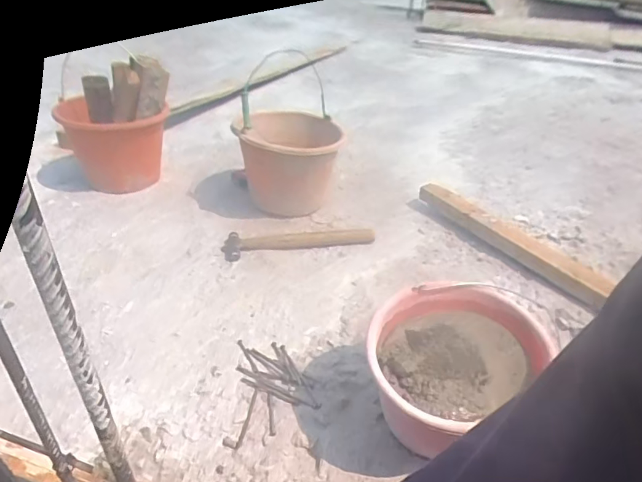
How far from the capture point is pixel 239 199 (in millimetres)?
1187

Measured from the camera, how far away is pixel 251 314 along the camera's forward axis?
89.8 cm

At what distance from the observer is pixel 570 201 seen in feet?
4.114

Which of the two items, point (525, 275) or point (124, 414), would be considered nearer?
point (124, 414)

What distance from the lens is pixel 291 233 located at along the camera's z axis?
1130mm

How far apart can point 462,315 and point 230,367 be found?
383 mm

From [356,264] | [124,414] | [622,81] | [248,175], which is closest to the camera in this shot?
[124,414]

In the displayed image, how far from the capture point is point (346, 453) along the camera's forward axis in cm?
65.4

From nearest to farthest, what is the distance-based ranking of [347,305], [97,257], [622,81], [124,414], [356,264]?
[124,414]
[347,305]
[356,264]
[97,257]
[622,81]

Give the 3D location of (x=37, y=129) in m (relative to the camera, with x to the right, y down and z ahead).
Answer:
(-1.031, -0.406, 1.694)

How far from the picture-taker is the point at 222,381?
75.1 centimetres

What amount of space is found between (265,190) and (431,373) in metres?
0.739

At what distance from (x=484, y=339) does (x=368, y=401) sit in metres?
0.200

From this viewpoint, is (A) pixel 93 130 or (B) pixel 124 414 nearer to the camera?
(B) pixel 124 414

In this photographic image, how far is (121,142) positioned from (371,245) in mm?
751

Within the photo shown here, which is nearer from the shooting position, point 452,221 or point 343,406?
point 343,406

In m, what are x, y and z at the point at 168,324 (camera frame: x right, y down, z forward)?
(-0.282, 0.154, 0.861)

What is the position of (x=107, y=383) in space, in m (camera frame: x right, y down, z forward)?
(-0.341, 0.229, 0.744)

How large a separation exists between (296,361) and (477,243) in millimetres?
533

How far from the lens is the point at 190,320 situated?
0.871 meters

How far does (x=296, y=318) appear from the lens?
87.3 cm

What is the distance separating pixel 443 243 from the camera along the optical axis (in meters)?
1.087

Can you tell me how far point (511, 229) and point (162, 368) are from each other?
821 mm
